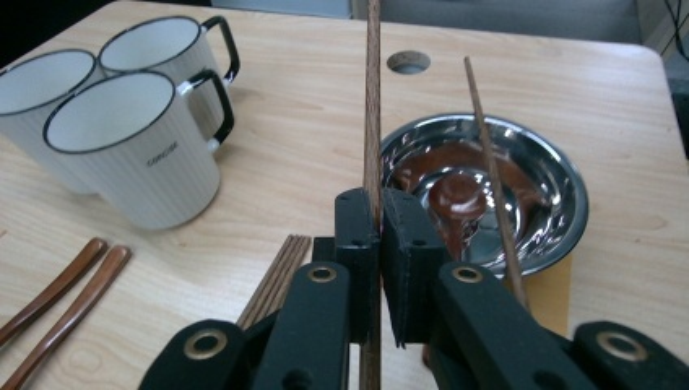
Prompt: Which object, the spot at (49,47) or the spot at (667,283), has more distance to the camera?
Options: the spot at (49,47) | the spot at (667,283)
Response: the spot at (49,47)

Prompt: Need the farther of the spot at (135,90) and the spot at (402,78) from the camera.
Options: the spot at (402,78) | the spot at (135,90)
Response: the spot at (402,78)

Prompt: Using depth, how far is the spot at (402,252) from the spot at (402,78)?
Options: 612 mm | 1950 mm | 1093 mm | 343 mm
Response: 343 mm

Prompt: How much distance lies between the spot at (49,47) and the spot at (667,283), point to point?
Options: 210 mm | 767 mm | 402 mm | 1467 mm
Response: 767 mm

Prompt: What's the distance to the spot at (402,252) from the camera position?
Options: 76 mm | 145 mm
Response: 76 mm

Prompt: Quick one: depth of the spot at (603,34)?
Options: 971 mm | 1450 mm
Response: 1450 mm

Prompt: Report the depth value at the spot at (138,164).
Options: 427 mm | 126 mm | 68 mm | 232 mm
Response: 232 mm

